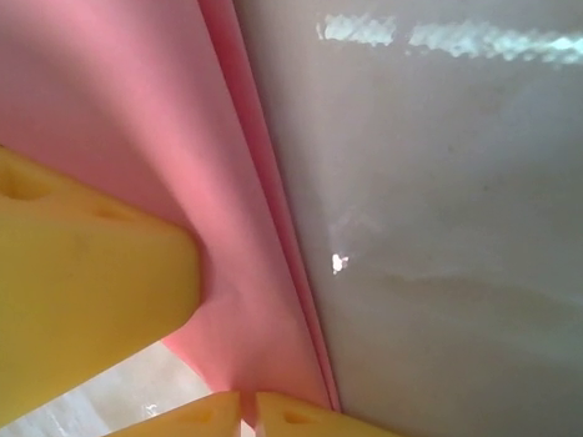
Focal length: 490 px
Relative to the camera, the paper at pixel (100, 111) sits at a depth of 0.075 meters.
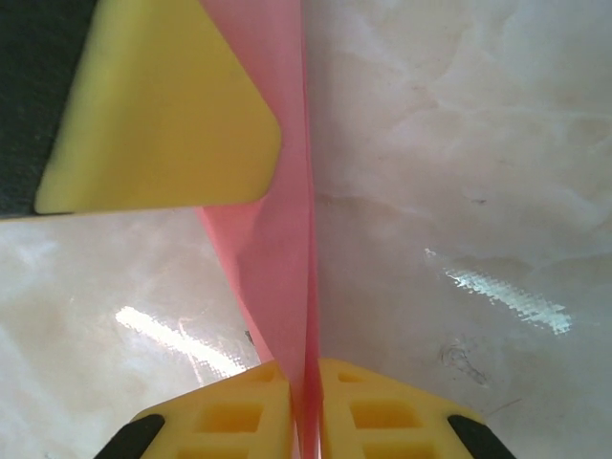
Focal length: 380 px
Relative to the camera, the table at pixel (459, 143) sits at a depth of 0.098 meters.
